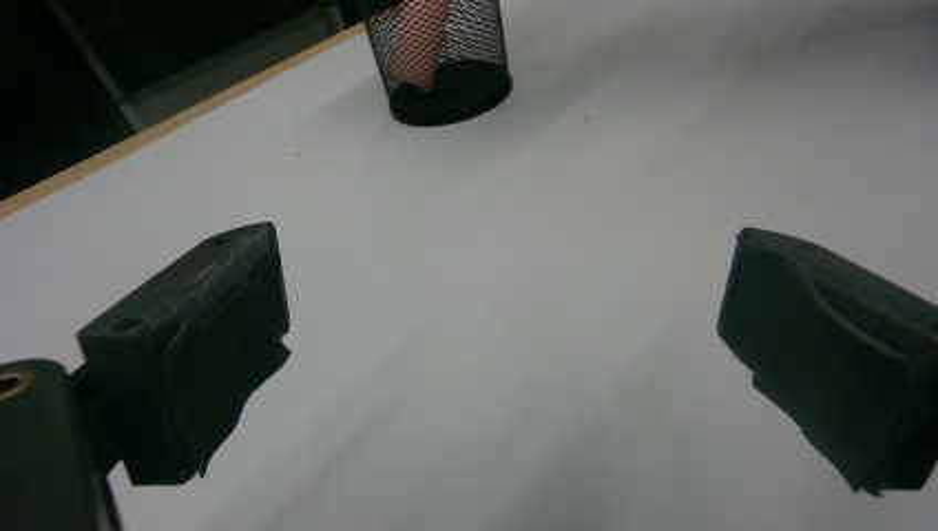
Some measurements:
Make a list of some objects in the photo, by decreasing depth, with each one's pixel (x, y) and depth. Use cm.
- black mesh pen holder: [441, 63], 31.6 cm
- pink object: [417, 54], 28.7 cm

